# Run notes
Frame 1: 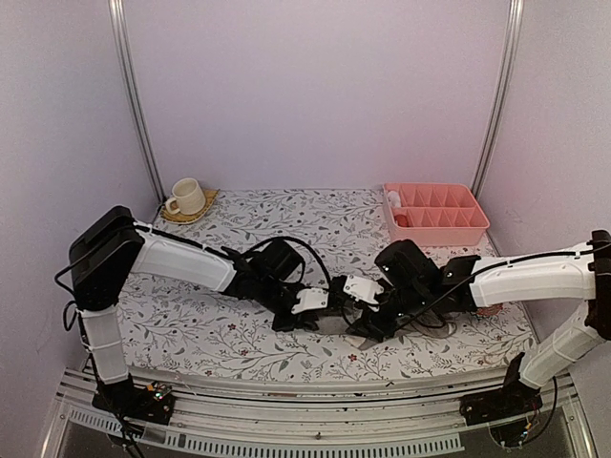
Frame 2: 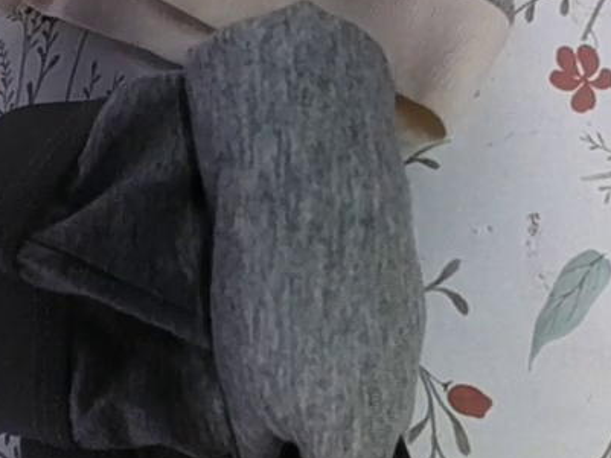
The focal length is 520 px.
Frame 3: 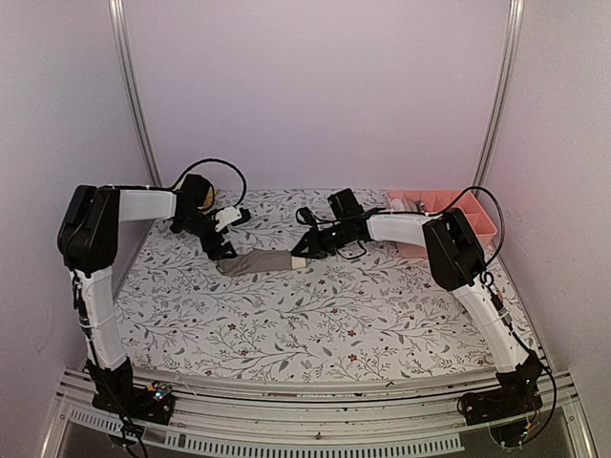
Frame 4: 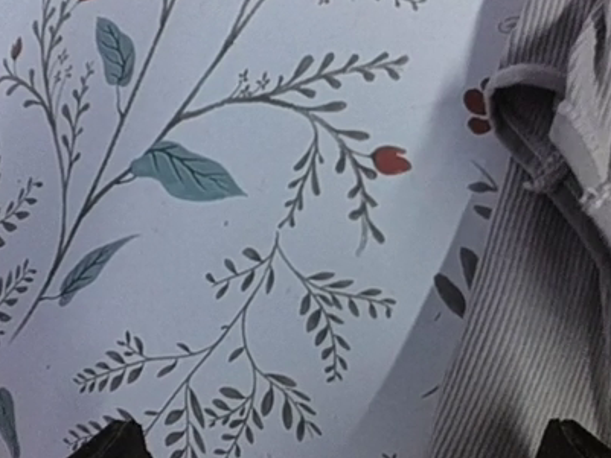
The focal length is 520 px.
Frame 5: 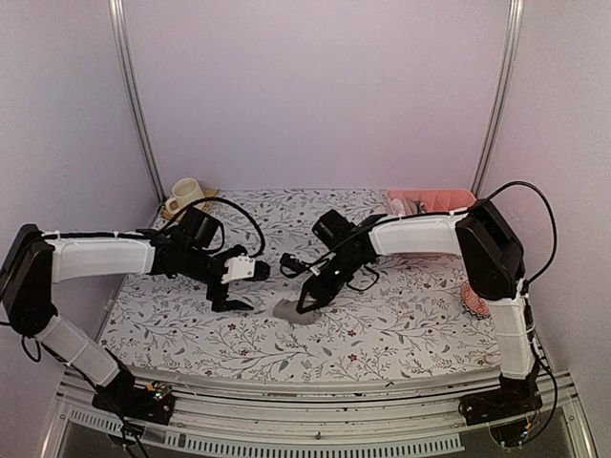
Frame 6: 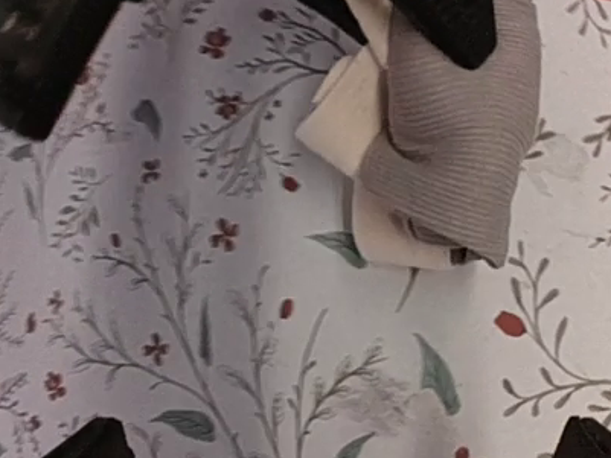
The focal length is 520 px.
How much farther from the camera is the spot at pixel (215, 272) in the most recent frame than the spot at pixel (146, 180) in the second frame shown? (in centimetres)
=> 12.7 cm.
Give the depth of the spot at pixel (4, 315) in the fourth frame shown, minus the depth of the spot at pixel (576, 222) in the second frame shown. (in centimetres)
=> 6.5 cm.
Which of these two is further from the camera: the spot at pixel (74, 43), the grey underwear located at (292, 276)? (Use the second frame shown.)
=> The spot at pixel (74, 43).
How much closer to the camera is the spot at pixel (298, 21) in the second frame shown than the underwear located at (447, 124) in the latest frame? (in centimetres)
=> 4.9 cm.
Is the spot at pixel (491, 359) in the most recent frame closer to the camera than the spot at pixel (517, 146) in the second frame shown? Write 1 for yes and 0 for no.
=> 0
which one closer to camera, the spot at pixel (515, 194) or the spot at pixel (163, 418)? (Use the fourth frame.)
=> The spot at pixel (515, 194).
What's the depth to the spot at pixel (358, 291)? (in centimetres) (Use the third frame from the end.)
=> 13.7 cm.
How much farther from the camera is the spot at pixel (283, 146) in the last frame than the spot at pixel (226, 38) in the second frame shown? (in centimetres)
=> 12.6 cm.
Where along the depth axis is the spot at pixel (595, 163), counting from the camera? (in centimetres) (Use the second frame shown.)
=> 11.3 cm.
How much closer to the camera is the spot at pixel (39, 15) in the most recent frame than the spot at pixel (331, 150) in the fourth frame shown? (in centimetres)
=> 6.7 cm.
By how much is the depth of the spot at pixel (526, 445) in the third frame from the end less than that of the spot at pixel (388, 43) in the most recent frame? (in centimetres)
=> 3.1 cm.
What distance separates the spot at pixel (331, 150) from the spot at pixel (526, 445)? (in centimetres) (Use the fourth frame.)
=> 9.2 cm.
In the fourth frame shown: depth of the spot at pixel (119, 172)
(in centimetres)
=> 16.1 cm.
